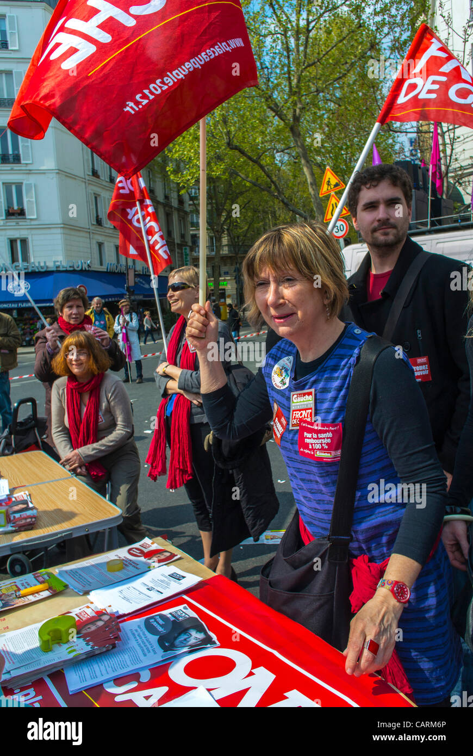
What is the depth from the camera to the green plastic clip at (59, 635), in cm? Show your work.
Edges: (38, 640), (76, 623)
Real size parallel to the image plane ≈ 12.5 cm
Size in the image = √((76 - 38)² + (640 - 623)²) = 42 px
Focal length ≈ 540 px
Depth = focal length × real size / size in the image = 540 × 12.5 / 42 = 160.7 cm
